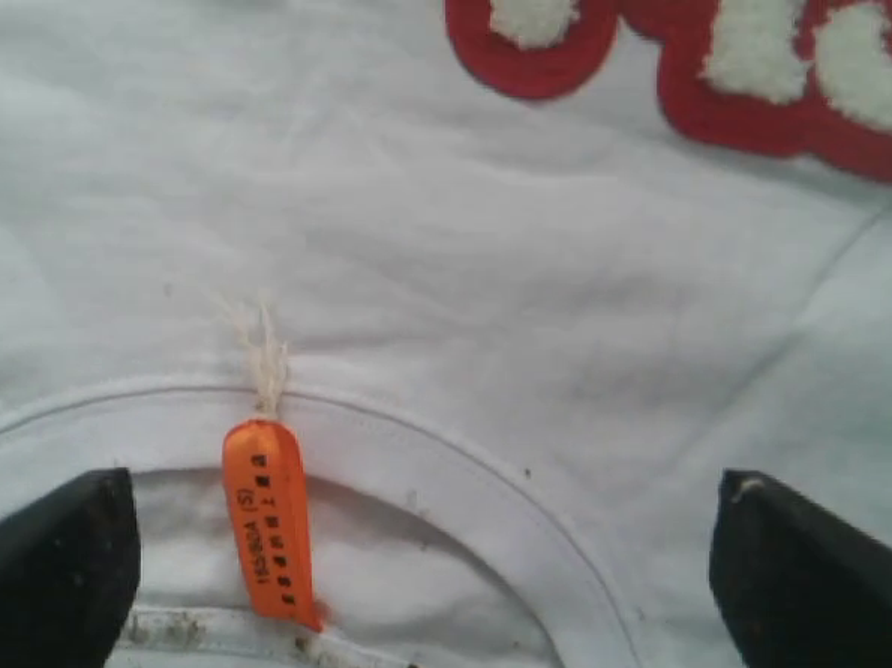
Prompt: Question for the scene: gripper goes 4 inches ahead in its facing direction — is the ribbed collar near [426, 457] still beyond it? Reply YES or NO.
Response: NO

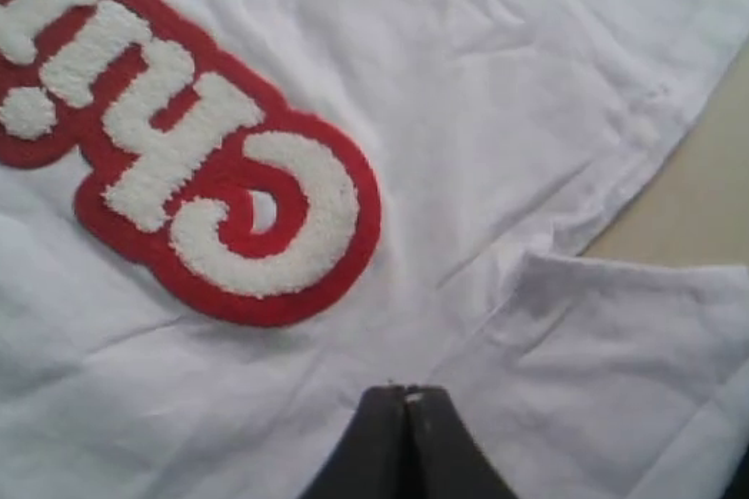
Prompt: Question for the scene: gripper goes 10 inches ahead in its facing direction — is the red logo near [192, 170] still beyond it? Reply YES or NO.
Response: NO

